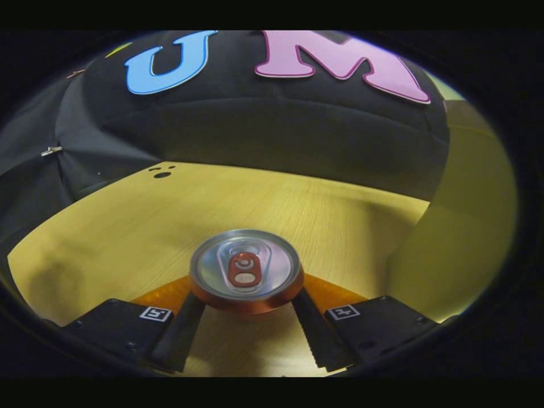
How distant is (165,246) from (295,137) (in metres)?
0.395

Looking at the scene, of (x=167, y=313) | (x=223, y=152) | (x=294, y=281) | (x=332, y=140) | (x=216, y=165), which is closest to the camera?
(x=167, y=313)

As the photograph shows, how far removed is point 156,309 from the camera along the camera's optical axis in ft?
0.191

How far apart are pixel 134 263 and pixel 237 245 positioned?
0.220 m

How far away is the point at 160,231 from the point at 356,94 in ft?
1.617

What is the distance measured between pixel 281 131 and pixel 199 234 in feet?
1.090

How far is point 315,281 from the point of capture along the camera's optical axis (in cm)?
11.8

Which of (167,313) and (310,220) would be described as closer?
(167,313)

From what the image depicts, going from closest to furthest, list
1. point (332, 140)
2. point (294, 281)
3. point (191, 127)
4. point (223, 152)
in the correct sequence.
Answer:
point (294, 281) → point (332, 140) → point (191, 127) → point (223, 152)

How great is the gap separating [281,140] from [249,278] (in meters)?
0.427

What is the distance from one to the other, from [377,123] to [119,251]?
1.912ft

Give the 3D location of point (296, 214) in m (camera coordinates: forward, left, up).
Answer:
(0.345, -0.047, -0.023)

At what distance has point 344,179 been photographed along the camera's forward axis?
484mm

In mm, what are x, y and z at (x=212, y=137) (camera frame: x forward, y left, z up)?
(475, 168, 224)

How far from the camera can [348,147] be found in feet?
1.290

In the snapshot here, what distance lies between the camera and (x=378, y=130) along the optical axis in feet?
1.069

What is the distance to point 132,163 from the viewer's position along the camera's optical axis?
567 mm

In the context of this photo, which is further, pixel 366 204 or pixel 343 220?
pixel 366 204

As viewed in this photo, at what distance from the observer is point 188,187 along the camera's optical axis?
435 mm

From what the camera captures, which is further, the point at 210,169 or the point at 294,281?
the point at 210,169

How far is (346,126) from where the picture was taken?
1.141ft

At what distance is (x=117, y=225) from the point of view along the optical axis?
26.2cm

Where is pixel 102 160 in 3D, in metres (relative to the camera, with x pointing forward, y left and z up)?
(0.477, 0.708, 0.225)
